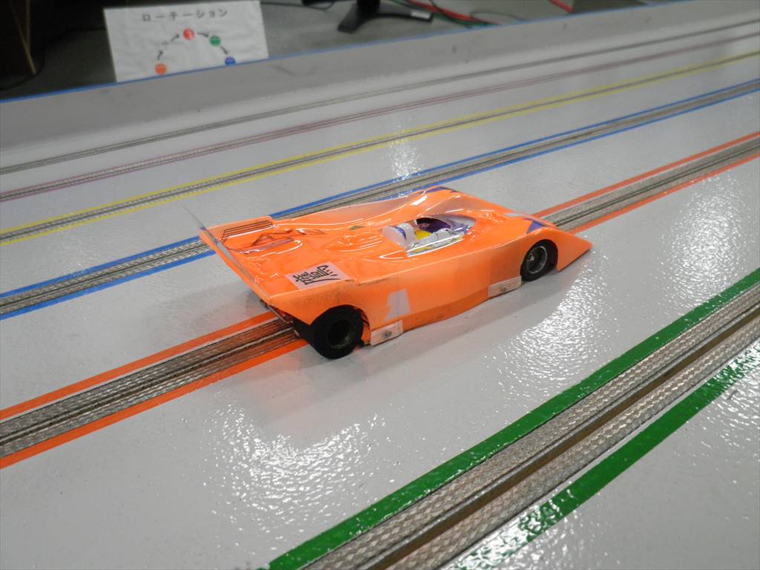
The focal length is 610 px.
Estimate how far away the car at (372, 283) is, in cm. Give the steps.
Endpoints: (258, 298), (587, 241)
Physical size ~ 15.7 cm
Apparent size = sqrt((587 - 258)**2 + (298 - 241)**2) = 334 px
Depth = focal length * physical size / apparent size = 610 * 15.7 / 334 = 28.7 cm
